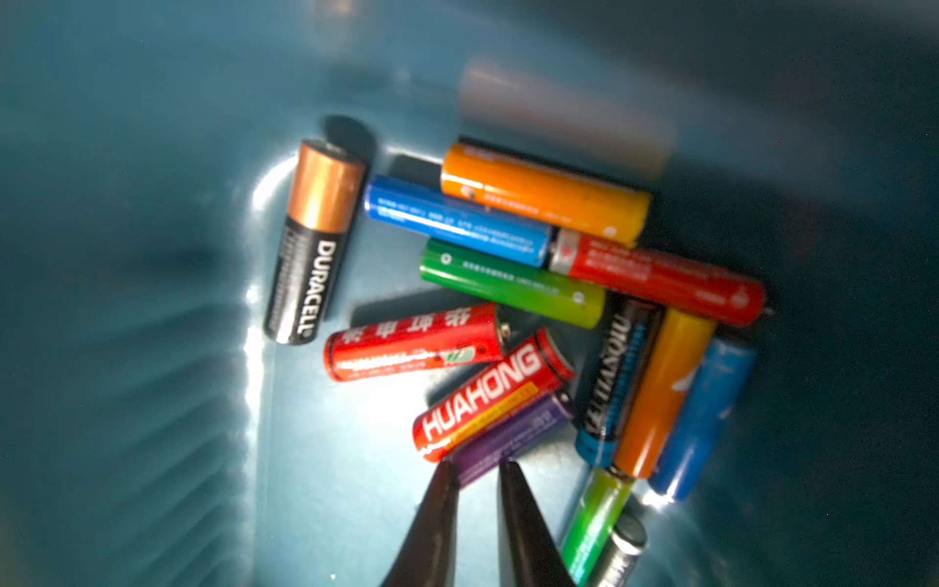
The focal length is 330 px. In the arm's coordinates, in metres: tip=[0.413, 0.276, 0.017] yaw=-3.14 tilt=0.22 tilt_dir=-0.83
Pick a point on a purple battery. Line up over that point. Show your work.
Purple battery: at (514, 432)
Going straight down, the gripper lands at: (474, 464)
Offset right in the image ≈ 0.012 m
Offset up in the image ≈ 0.020 m
Image right, in the arm's axes = (cos(yaw), sin(yaw)) = (cos(-3.14), sin(-3.14)) = (-1.000, -0.002)
Image up, in the arm's axes = (-sin(yaw), cos(yaw)) = (0.002, -1.000)
Move = offset right · image right + offset up · image up = 0.012 · (-1.000, -0.002) + 0.020 · (0.002, -1.000) = (-0.012, -0.020) m
Target = tip + move = (0.413, 0.276) + (-0.012, -0.020) = (0.401, 0.256) m
Distance to move = √((-0.012)² + (-0.020)²) = 0.023 m
Lined up already (within 0.02 m)? 0.023 ≥ 0.02, so no
